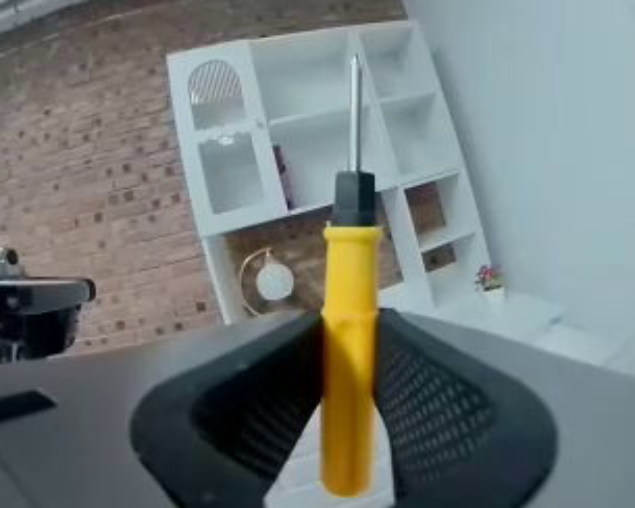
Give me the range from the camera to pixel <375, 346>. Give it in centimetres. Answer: ~11.7 centimetres.
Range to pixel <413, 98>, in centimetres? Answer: ~111.7 centimetres.
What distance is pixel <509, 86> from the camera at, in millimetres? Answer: ~919 millimetres.
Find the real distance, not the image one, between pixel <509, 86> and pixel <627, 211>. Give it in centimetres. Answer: ~61.8 centimetres.
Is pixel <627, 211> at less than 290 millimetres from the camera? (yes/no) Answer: No.
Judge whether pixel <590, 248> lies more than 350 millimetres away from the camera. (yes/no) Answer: Yes.
